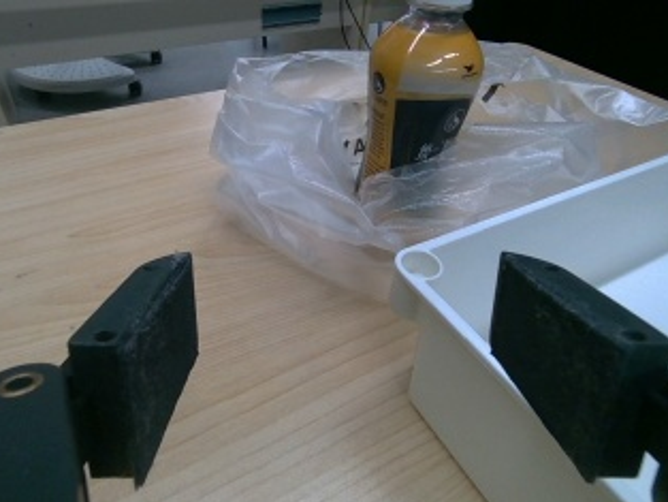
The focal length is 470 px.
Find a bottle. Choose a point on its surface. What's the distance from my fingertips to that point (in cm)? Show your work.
Where the fingertips would meet: at (336, 287), depth ≈ 11.4 cm
Bottle: at (427, 63), depth ≈ 22.0 cm
Ahead = object depth - fingertip depth = 22.0 - 11.4 = 10.6 cm
Right of the fingertips ≈ 5.3 cm
Down from the fingertips ≈ -10.0 cm
Total distance = √(ahead² + right² + down²) = √(10.6² + 5.3² + (-10.0)²) = 15.5 cm
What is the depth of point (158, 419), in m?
0.079
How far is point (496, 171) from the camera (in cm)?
21.8
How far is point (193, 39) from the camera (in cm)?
138.7
